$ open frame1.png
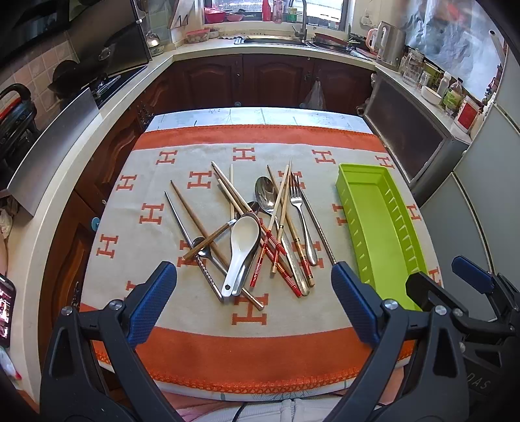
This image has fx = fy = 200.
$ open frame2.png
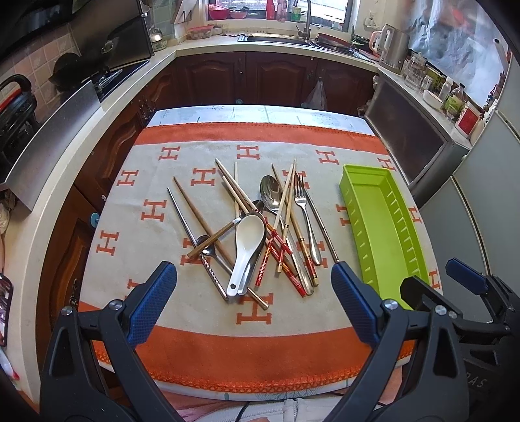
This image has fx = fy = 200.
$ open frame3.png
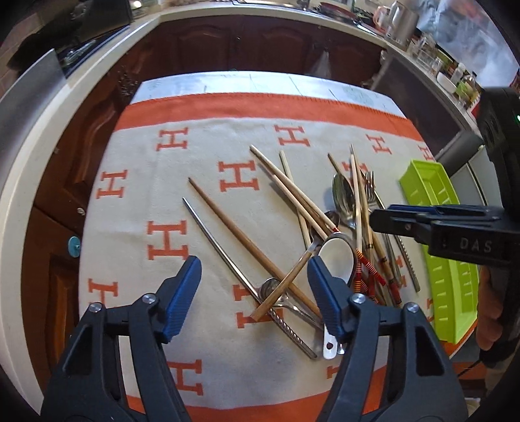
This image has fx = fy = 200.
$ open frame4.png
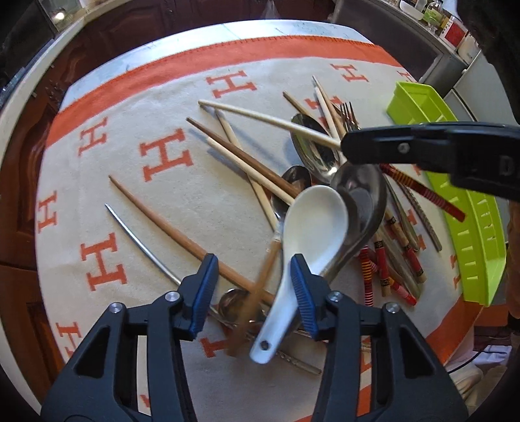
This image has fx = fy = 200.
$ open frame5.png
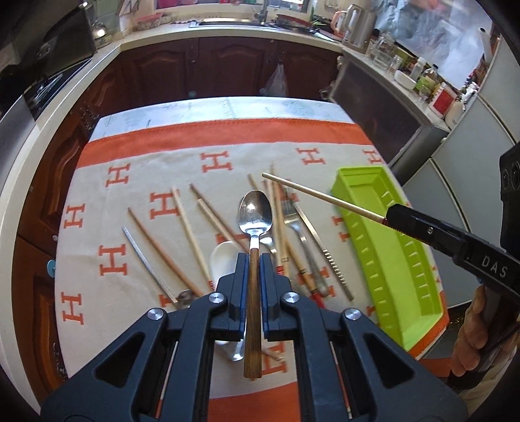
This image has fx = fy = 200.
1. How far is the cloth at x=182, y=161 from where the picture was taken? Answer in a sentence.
Its depth is about 31.0 cm.
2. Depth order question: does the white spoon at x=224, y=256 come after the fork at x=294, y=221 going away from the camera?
No.
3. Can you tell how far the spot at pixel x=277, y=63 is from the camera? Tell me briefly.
Depth: 79.4 cm.
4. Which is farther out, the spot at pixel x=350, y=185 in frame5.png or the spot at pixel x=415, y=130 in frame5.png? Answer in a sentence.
The spot at pixel x=415, y=130 in frame5.png is further away.
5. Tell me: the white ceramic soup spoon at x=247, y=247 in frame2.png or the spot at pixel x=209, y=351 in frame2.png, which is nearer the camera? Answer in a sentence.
It's the spot at pixel x=209, y=351 in frame2.png.
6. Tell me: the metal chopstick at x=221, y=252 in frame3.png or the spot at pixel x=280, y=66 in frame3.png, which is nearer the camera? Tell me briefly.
The metal chopstick at x=221, y=252 in frame3.png, I think.
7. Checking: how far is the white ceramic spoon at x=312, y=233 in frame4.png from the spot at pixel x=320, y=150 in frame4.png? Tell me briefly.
About 6.9 cm, straight-line.
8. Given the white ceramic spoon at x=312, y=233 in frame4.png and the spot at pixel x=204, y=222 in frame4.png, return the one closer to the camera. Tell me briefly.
The white ceramic spoon at x=312, y=233 in frame4.png, I think.
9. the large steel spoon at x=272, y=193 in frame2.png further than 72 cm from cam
No.
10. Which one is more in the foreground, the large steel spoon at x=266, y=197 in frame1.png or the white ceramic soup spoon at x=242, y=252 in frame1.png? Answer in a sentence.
The white ceramic soup spoon is closest.
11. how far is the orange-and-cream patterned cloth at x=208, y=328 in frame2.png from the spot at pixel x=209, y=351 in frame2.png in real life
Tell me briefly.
Best guess: 3.3 cm.
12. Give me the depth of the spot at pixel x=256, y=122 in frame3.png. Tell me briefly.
28.7 cm.
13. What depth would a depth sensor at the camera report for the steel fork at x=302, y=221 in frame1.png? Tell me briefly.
31.8 cm, roughly.
